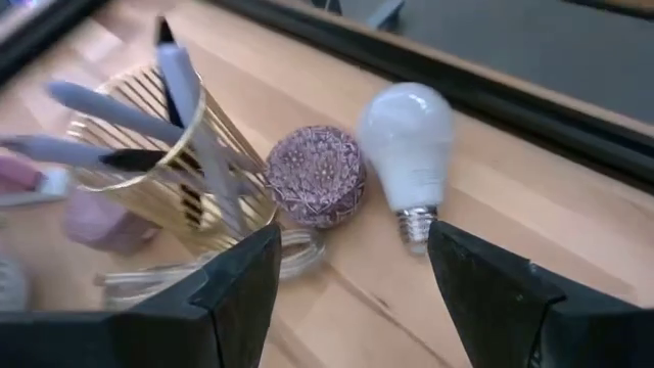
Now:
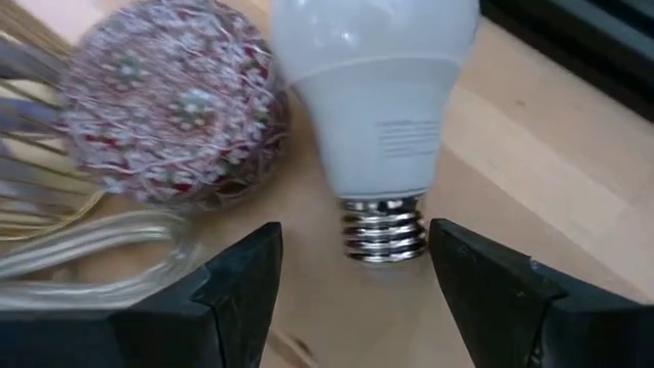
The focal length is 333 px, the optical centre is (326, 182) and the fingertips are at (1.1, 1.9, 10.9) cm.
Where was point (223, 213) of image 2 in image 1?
[336, 225]
